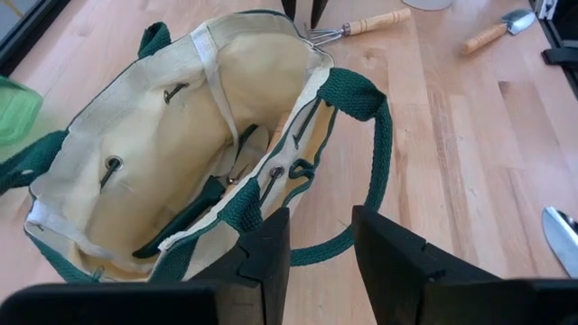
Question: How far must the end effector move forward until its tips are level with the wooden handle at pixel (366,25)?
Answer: Around 36 cm to go.

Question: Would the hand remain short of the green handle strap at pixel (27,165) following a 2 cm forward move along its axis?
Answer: Yep

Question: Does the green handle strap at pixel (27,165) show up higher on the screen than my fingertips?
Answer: Yep.

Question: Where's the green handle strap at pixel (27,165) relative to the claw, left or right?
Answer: I'm going with left.

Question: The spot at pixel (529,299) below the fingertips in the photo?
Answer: Yep.

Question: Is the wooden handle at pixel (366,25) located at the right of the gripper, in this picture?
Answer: Yep

